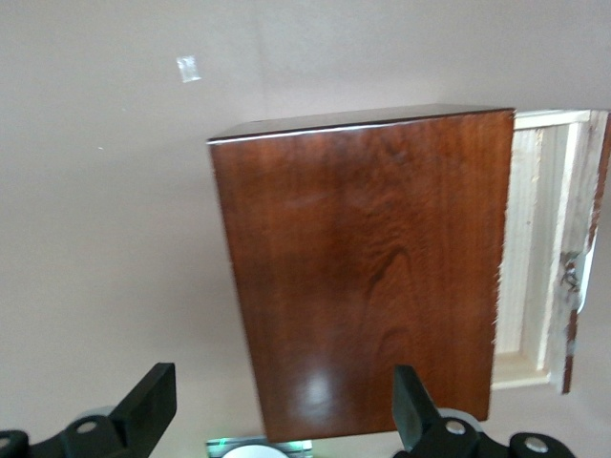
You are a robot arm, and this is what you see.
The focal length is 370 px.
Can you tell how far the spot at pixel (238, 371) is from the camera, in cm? 64.3 centimetres
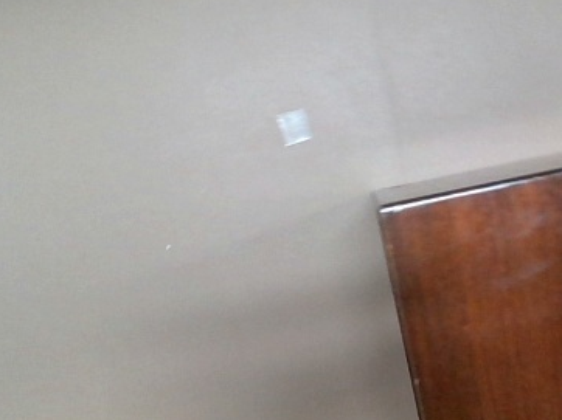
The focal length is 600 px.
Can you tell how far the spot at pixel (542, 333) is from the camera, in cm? 35.6 centimetres
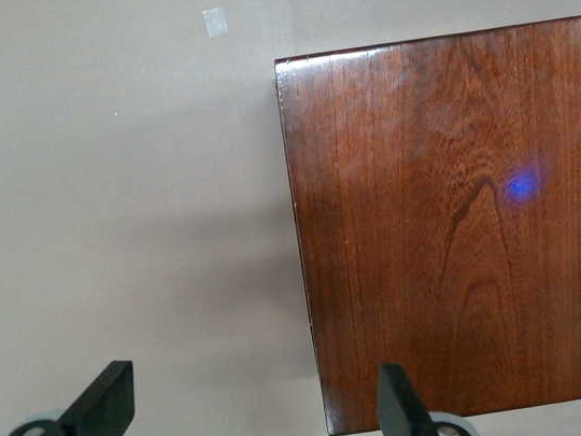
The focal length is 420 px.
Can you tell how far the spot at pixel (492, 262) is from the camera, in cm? 36.0 centimetres
